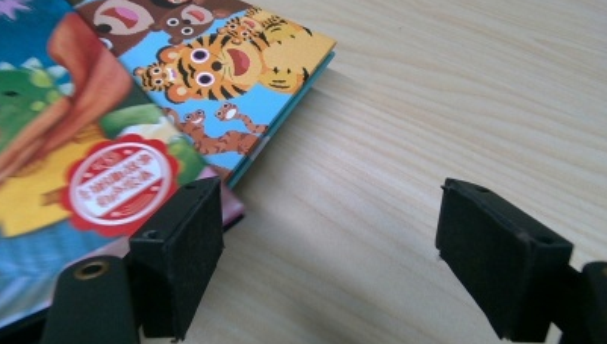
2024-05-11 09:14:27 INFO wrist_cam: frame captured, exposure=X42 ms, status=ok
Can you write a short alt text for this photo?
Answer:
Colorful children's books with cartoon animals lie on a pale wood-grain table, with black gripper fingers in the foreground.
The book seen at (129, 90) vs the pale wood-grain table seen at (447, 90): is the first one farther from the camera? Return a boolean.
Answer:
False
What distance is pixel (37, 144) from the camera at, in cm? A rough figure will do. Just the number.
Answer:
12
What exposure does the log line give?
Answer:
X42 ms
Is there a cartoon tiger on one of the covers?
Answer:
Yes, a cartoon tiger with an open mouth is on the cover of the book behind.
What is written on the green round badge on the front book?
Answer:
The round badge is red and white, not green, and its writing is too blurry to read reliably.
